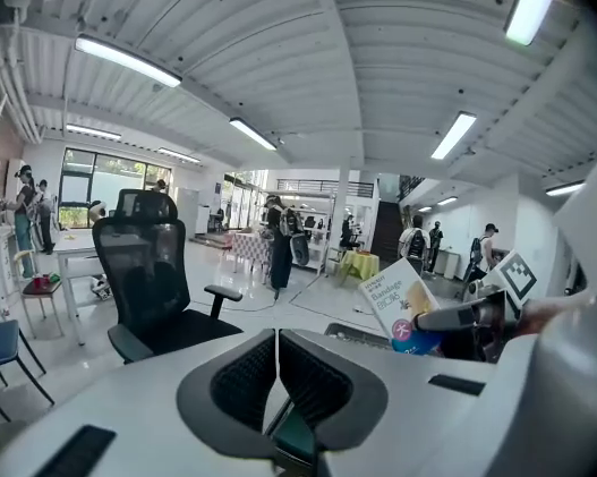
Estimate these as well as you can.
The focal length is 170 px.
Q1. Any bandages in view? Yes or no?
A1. yes

